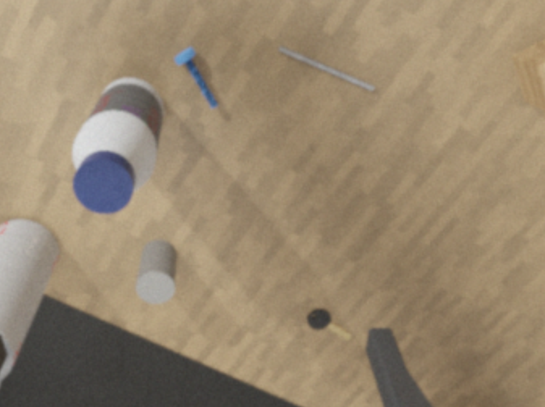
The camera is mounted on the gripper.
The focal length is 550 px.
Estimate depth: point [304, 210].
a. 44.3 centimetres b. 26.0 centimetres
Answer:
a
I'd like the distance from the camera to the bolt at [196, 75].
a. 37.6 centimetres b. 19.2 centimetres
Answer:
a
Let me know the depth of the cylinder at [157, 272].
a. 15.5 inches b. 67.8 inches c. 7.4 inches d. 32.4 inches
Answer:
a
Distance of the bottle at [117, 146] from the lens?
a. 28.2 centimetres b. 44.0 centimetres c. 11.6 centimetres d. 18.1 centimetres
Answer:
a
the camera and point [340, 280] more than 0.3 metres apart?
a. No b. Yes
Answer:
b
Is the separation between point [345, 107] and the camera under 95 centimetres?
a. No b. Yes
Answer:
b
